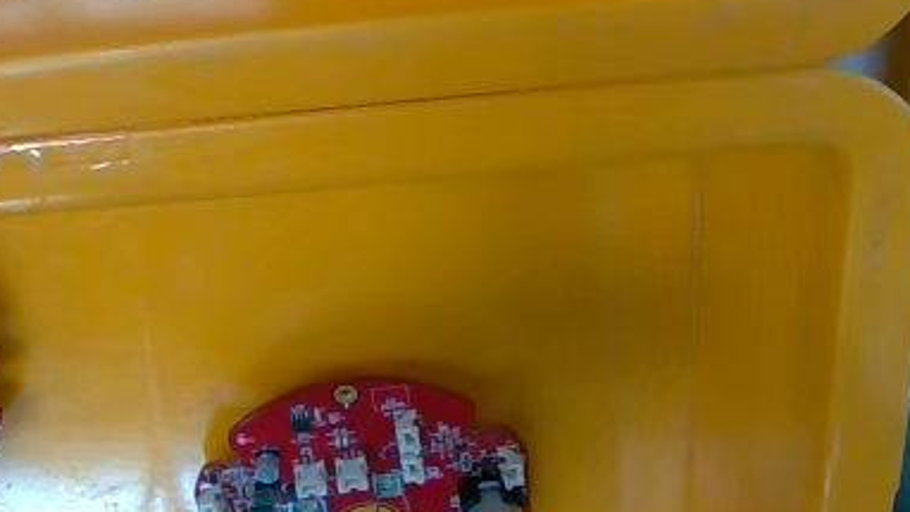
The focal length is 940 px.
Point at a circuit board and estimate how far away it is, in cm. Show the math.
Pixel: (306, 465)
Edge pixels: (196, 495), (527, 495)
Size in pixels = 527 - 196 = 331 px
Physical size: about 9.0 cm
Distance = focal length * physical size / size in pixels = 940 * 9.0 / 331 = 25.6 cm
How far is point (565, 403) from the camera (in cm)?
26.1
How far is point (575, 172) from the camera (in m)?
0.239
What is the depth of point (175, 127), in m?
0.169
